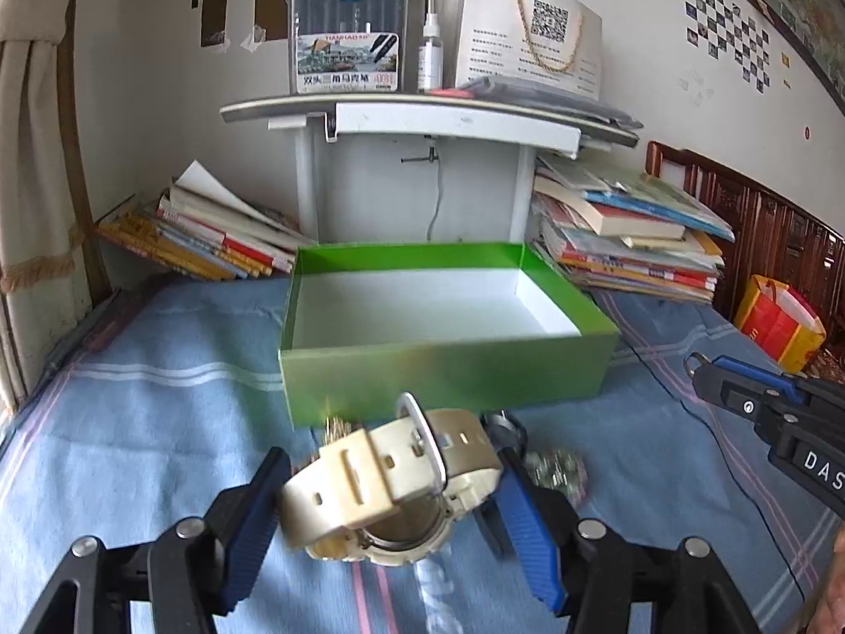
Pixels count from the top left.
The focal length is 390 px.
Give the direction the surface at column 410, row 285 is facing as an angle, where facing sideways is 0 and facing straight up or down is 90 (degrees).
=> 41°
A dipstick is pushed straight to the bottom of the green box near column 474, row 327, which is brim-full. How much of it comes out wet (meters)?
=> 0.069 m
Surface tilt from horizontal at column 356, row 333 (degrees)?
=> 4°
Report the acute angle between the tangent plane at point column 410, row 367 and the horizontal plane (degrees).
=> 89°
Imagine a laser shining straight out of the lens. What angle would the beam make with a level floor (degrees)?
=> 31°
